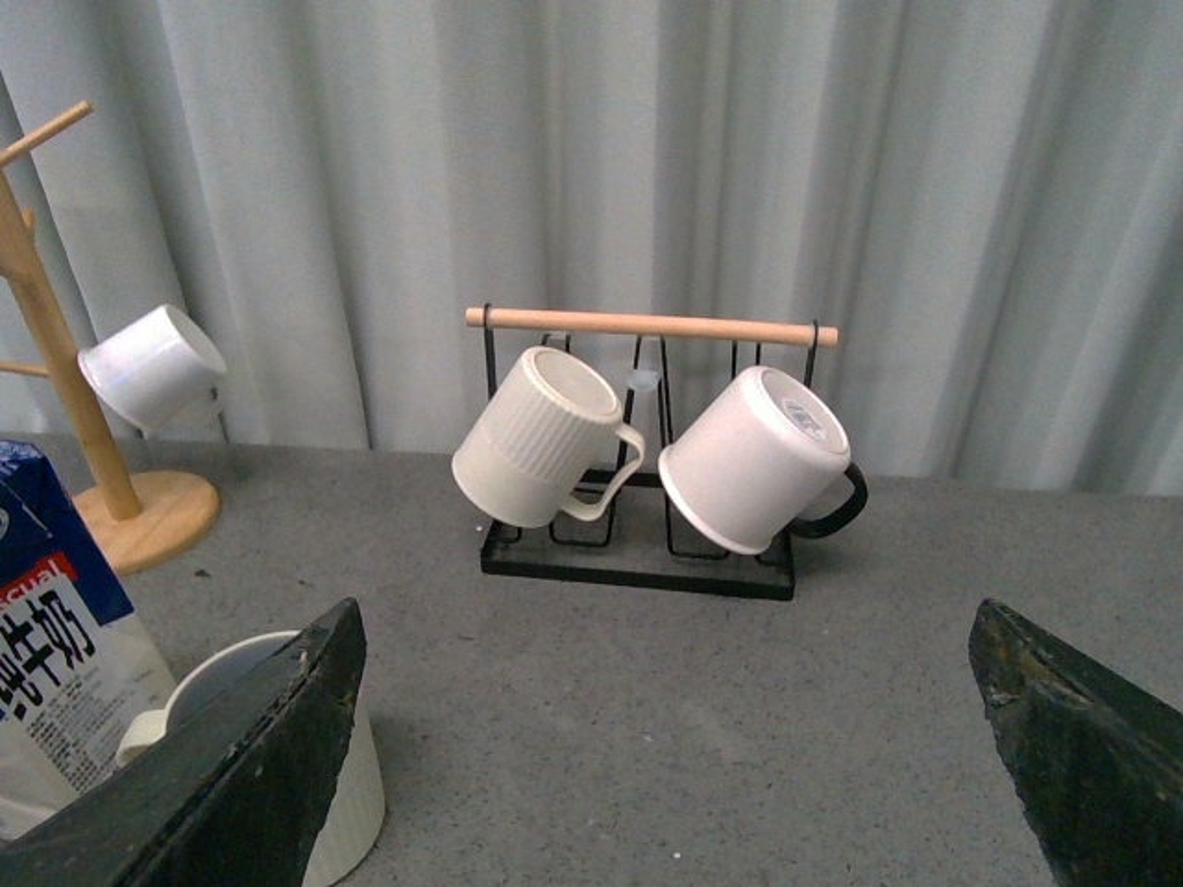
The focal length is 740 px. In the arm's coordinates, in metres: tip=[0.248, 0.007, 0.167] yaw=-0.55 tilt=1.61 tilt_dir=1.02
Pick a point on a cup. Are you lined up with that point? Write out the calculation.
Cup: pixel (551, 416)
Spot straight below the gripper: below the picture
Offset right in the picture ≈ -0.035 m
Offset up in the picture ≈ 0.327 m
Picture right, in the arm's axes = (cos(yaw), sin(yaw)) = (cos(-0.55), sin(-0.55)) = (0.853, -0.523)
Picture up, in the arm's axes = (-sin(yaw), cos(yaw)) = (0.523, 0.853)
Move = offset right × picture right + offset up × picture up = -0.035 × (0.853, -0.523) + 0.327 × (0.523, 0.853) = (0.141, 0.297) m
New position = tip + move = (0.248, 0.007) + (0.141, 0.297) = (0.389, 0.304) m
Length of the move = √(0.141² + 0.297²) = 0.329 m
Lined up (within 0.02 m)? 0.329 ≥ 0.02, so no
